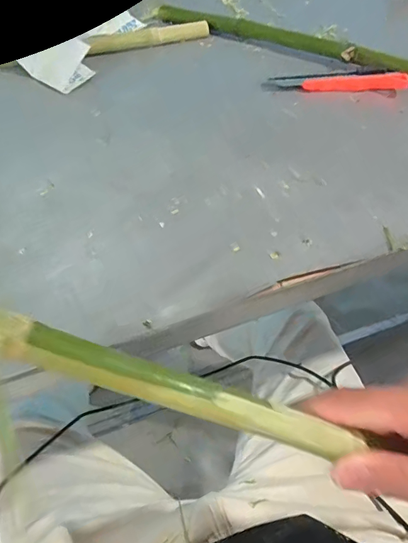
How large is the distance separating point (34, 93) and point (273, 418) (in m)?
0.463

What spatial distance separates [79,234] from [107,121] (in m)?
0.167

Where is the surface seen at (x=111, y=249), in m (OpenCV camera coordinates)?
(-0.073, -0.018, 0.339)

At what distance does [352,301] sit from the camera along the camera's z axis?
1.199 meters

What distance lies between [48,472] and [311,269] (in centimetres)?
41.3

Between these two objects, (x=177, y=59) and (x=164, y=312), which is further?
(x=177, y=59)

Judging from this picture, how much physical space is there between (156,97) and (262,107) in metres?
0.124

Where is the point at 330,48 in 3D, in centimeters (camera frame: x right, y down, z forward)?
(15.0, -26.5, 50.9)

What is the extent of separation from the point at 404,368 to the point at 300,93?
92.9 cm

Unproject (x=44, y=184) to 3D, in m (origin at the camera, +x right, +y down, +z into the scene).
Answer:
(-0.146, -0.080, 0.393)

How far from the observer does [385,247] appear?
1.049ft

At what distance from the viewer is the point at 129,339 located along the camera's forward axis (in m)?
0.281

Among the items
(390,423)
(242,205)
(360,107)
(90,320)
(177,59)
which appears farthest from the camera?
(177,59)

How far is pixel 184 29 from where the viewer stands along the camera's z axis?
0.576 meters

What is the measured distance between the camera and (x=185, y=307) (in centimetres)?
29.7

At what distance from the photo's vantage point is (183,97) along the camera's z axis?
48.7 cm

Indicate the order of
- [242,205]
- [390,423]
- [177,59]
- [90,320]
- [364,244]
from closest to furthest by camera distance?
[390,423] < [90,320] < [364,244] < [242,205] < [177,59]

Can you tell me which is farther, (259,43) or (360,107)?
(259,43)

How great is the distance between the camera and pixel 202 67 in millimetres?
536

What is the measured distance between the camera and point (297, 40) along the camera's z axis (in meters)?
0.536

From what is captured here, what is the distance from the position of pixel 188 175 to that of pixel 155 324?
6.31 inches

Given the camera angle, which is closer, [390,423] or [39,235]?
[390,423]

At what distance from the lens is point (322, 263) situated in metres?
0.313
